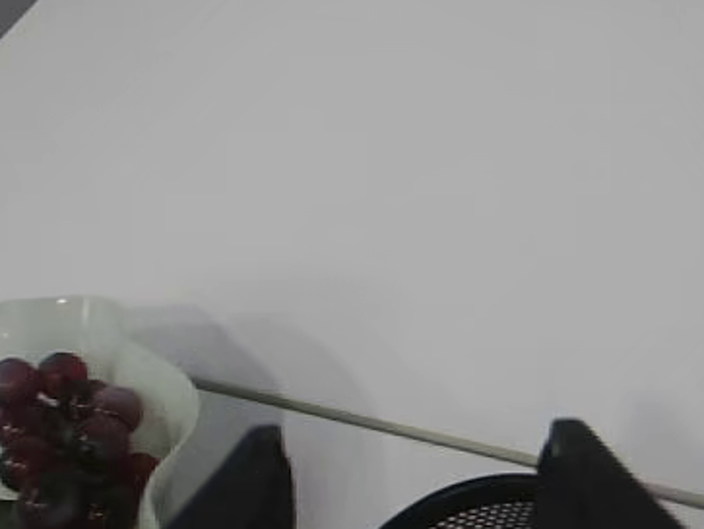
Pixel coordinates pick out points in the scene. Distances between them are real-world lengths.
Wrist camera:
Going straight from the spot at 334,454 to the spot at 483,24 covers 0.262 meters.
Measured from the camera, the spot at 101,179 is 0.578 meters away.
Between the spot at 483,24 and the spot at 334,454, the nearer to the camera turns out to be the spot at 334,454.
